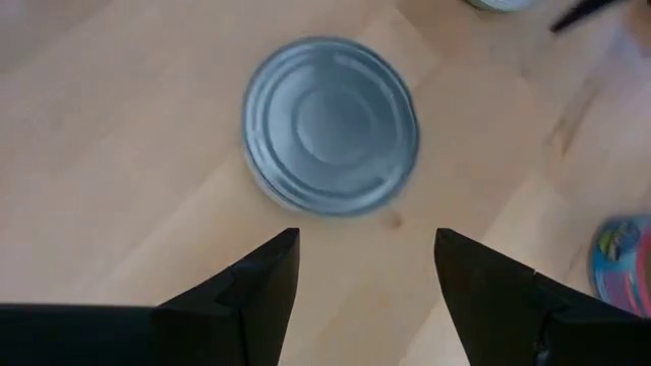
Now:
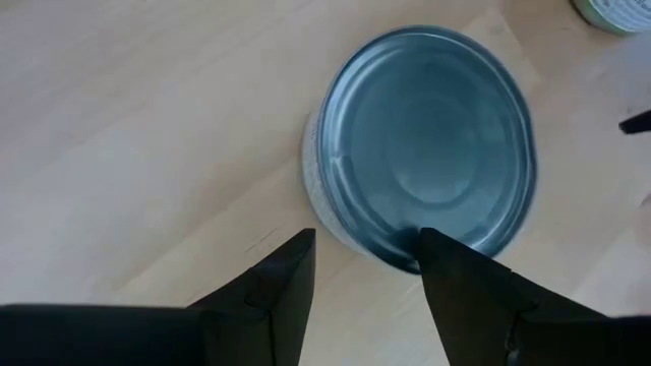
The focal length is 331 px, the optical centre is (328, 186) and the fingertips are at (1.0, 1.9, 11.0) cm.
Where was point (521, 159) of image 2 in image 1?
[407, 128]
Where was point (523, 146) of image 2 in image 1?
[409, 119]
